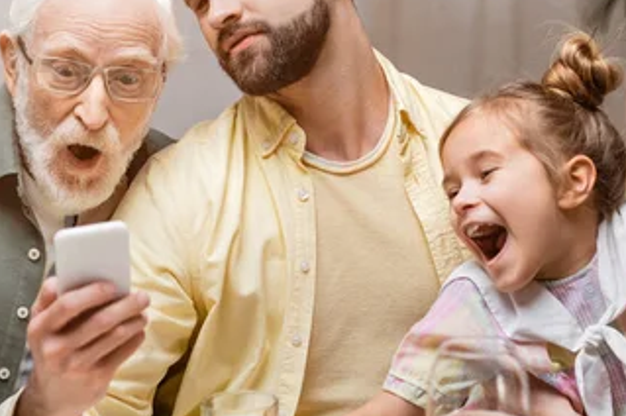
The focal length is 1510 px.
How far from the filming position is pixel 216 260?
2.37 m

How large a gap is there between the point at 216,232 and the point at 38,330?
0.56 m

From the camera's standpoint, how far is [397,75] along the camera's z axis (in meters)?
2.63

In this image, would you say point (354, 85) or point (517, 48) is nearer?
point (354, 85)

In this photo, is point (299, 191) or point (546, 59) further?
point (546, 59)

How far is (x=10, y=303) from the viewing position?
2.43 metres

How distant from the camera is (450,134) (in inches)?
89.7

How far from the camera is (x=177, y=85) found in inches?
129

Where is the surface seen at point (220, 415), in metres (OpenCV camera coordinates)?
(-0.10, 0.23, 1.70)

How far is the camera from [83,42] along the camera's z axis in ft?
7.81

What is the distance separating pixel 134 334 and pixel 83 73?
637 mm

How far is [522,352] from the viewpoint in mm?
2146

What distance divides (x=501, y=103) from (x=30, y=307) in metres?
0.82

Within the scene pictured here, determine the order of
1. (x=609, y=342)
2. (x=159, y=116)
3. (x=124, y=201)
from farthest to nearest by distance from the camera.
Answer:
(x=159, y=116) > (x=124, y=201) > (x=609, y=342)

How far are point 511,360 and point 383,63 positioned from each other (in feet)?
3.92

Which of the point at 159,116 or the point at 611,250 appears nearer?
the point at 611,250

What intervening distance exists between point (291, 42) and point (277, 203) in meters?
0.27

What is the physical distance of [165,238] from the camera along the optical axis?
2376 mm

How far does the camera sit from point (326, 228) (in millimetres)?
2465

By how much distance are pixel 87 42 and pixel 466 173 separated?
637mm

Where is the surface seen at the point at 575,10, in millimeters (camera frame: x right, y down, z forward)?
(608, -456, 3481)

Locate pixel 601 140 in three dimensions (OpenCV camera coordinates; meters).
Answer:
(0.43, -0.10, 2.27)

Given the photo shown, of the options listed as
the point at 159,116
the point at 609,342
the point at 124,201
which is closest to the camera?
the point at 609,342
